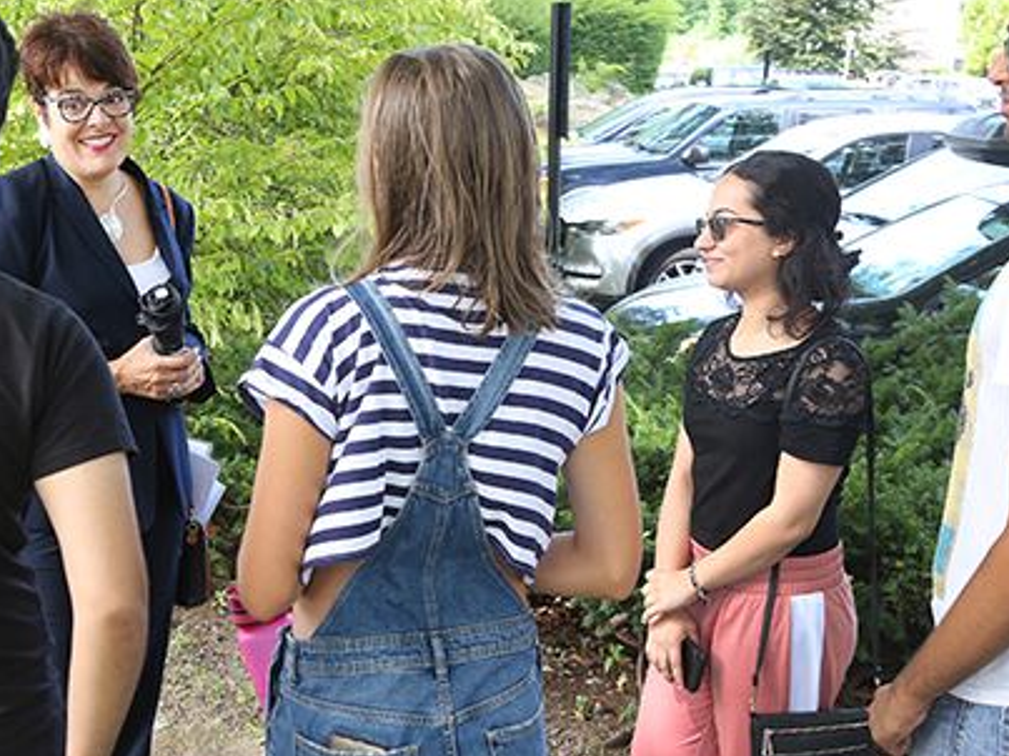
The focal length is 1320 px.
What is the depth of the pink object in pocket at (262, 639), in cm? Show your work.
Opposite edges: (233, 584), (266, 708)
True size: about 21.1 cm
Size in pixels = sqrt((266 - 233)^2 + (708 - 584)^2) = 128 px
Depth = focal length * true size / size in pixels = 1320 * 21.1 / 128 = 217.6 cm
